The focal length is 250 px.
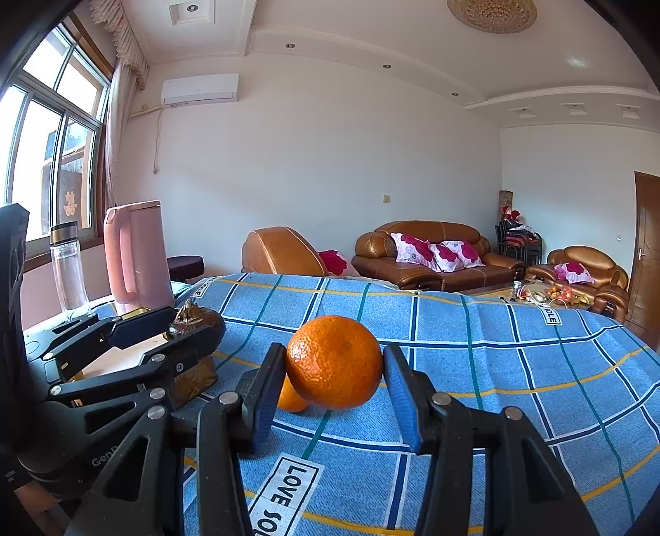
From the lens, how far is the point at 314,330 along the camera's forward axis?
0.11 meters

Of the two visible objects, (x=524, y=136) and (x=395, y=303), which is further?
(x=524, y=136)

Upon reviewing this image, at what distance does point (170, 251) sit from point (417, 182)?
2.94 metres

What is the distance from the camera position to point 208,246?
7.411ft

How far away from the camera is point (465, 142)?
3.01m

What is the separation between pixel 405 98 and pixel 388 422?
138.70 inches

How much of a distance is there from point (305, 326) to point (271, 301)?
0.30 metres

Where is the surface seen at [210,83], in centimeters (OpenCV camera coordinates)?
(-116.1, -190.8, 162.3)

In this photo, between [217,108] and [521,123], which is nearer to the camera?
[217,108]

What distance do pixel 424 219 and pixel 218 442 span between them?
334.4cm

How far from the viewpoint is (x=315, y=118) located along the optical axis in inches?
88.97

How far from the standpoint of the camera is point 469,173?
10.371 feet

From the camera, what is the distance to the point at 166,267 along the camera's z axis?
42.2 cm

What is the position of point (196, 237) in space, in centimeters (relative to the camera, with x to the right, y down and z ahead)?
(-133.6, -44.9, 218.7)

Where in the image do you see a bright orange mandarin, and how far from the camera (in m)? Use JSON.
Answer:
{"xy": [334, 362], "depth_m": 0.101}

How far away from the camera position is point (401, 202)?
2879mm

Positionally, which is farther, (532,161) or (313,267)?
(532,161)

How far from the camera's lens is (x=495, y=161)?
3.32 meters
